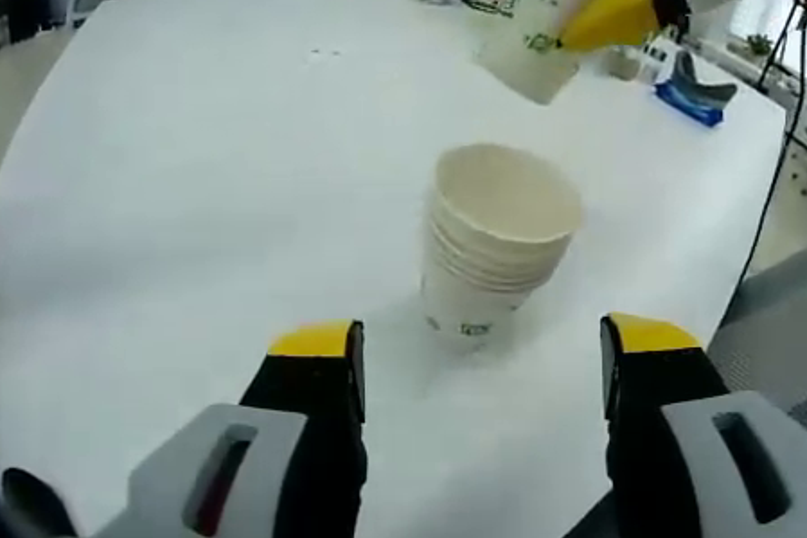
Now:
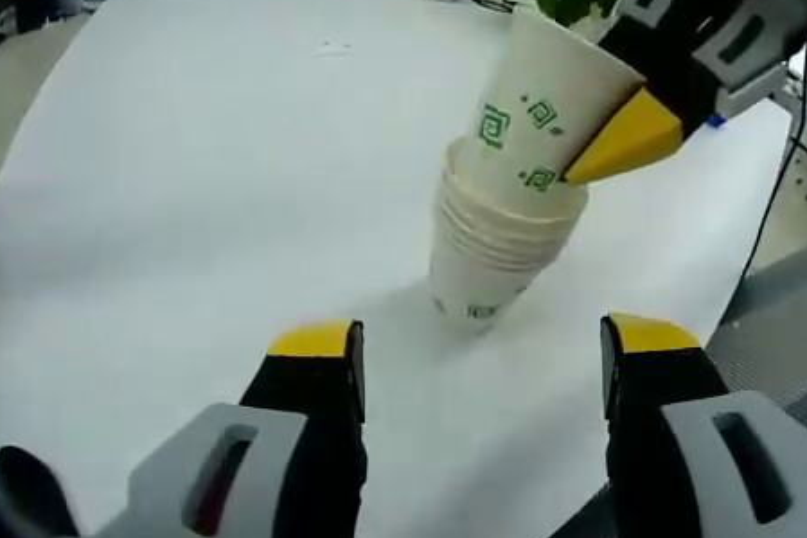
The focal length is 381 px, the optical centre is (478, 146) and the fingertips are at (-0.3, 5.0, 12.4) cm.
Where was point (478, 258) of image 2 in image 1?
[470, 280]
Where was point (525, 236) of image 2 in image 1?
[517, 258]
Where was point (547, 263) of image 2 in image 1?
[540, 283]
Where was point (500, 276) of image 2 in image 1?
[493, 296]
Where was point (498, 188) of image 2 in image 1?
[490, 206]
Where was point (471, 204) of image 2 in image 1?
[462, 227]
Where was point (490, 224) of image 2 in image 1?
[482, 247]
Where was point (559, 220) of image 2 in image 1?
[552, 240]
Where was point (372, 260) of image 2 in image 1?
[364, 272]
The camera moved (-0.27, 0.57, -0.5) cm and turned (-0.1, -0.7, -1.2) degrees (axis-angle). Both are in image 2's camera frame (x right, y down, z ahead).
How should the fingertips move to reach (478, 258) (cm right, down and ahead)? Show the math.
In image 1: (470, 280)
Lens distortion: too large to triangulate
Estimated depth ~ 17.3 cm
Right of the camera = (x - centre x) * depth / focal length = (478 - 478) * 17.3 / 381 = 0.0 cm
Down from the camera = (y - centre y) * depth / focal length = (258 - 146) * 17.3 / 381 = 5.1 cm
From the fingertips = (right, down, depth) - fingertips = (0.0, 5.1, 17.3) - (-0.3, 5.0, 12.4) = (0.3, 0.1, 4.9) cm
Between the fingers? no
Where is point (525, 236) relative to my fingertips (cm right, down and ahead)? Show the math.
In image 1: (517, 258)
Lens distortion: too large to triangulate
Estimated depth ~ 16.4 cm
Right of the camera = (x - centre x) * depth / focal length = (525 - 478) * 16.4 / 381 = 2.0 cm
Down from the camera = (y - centre y) * depth / focal length = (236 - 146) * 16.4 / 381 = 3.9 cm
From the fingertips = (right, down, depth) - fingertips = (2.0, 3.9, 16.4) - (-0.3, 5.0, 12.4) = (2.3, -1.1, 4.0) cm
Between the fingers? no
